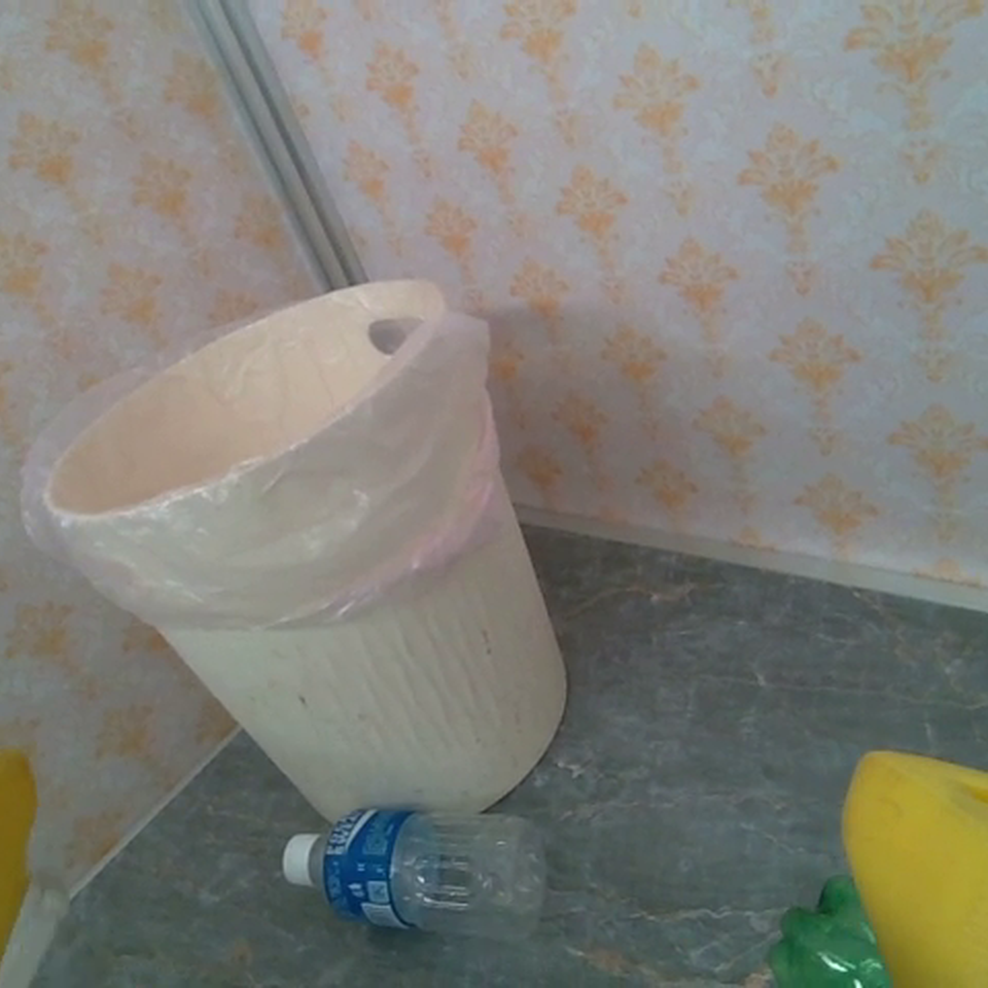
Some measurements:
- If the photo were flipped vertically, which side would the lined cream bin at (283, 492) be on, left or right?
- left
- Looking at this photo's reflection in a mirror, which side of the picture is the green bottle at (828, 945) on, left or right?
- left
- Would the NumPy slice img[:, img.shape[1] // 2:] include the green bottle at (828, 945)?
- yes
